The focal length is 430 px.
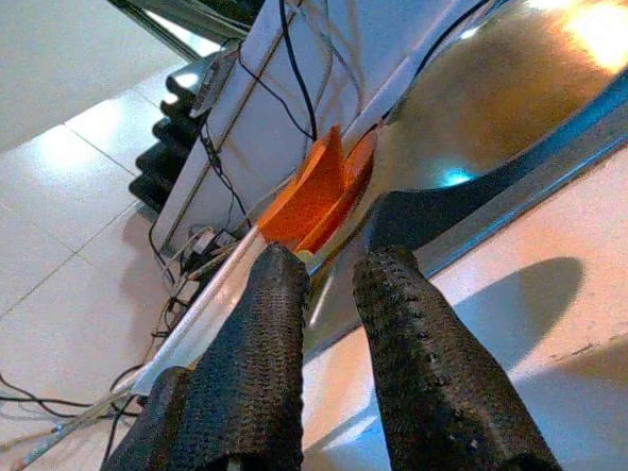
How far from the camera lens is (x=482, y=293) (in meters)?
0.13

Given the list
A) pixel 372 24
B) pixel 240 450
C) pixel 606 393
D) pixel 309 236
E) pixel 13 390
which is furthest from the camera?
pixel 13 390

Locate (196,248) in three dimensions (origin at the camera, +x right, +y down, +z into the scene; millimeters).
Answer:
(-232, 25, 827)

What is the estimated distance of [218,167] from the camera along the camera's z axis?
76.0 cm

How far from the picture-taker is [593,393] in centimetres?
9.4

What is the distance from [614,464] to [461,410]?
7.5 cm

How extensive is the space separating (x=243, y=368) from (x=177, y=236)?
0.93m

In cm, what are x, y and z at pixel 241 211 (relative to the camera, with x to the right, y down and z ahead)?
(-14.2, -4.8, 82.8)

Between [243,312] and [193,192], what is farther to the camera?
[193,192]

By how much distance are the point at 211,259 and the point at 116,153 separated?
0.51 metres

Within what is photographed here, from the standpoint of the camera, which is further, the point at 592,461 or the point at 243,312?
the point at 592,461

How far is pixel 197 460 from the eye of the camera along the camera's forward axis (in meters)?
0.06

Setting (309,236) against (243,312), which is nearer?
(243,312)

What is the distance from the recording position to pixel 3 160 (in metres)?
0.91

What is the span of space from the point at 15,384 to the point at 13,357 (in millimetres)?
47

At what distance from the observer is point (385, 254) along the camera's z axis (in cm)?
9.5

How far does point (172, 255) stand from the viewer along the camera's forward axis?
98.2 centimetres

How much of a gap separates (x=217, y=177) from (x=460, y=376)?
0.77 meters

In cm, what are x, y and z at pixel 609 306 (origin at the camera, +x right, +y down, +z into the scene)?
(6.3, 1.5, 9.2)

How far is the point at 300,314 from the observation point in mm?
79

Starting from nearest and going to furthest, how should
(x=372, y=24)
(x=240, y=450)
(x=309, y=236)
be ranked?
1. (x=240, y=450)
2. (x=309, y=236)
3. (x=372, y=24)

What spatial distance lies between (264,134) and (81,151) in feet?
1.92

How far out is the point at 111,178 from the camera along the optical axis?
3.344ft
